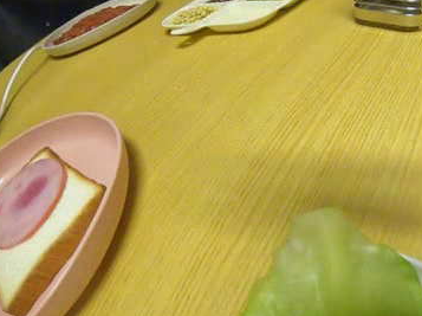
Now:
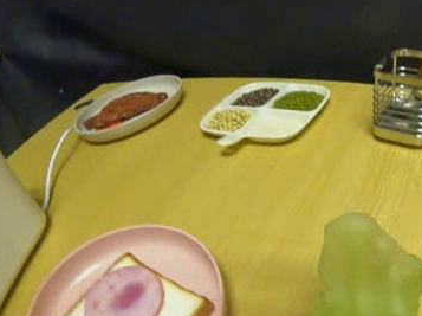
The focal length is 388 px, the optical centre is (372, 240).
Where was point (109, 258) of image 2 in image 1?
[28, 156]
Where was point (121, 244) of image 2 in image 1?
[43, 139]
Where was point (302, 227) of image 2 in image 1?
[246, 107]
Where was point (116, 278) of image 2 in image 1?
[25, 175]
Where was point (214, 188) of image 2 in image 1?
[160, 79]
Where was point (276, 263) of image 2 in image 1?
[204, 146]
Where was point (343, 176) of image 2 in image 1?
[310, 57]
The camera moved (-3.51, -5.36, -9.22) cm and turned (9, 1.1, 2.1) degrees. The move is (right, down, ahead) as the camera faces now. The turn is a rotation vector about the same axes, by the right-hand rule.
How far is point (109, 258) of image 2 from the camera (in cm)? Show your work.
Same point in image 1: (28, 156)
Lens distortion: too large to triangulate
Depth ~ 31.6 cm
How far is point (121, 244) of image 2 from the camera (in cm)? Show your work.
Same point in image 1: (43, 139)
Lens distortion: too large to triangulate
Depth ~ 32.0 cm
